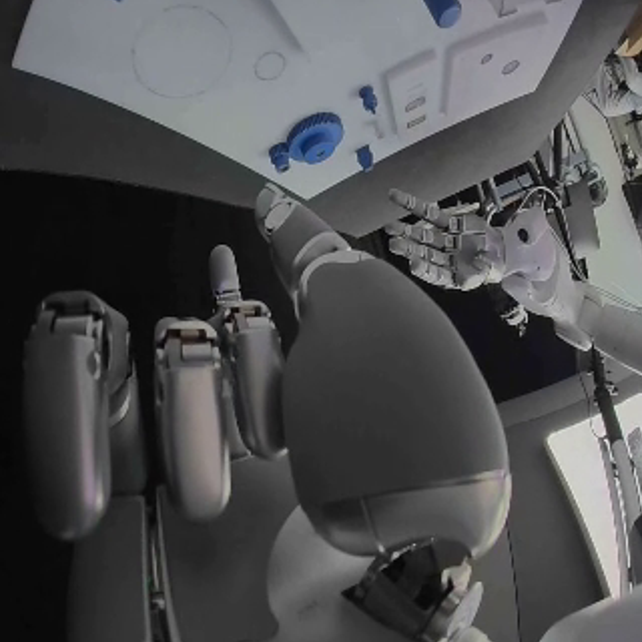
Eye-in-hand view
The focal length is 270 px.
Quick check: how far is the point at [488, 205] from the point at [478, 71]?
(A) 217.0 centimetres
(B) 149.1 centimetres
B
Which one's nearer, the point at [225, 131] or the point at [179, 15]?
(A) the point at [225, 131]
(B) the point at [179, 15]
B
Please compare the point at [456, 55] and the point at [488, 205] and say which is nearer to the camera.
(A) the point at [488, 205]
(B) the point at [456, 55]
B
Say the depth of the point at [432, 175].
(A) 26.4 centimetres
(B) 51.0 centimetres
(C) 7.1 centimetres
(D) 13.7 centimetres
B
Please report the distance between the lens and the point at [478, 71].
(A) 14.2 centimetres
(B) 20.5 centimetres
B
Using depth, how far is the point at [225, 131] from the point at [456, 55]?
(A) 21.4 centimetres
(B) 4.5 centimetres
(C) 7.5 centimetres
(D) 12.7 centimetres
A
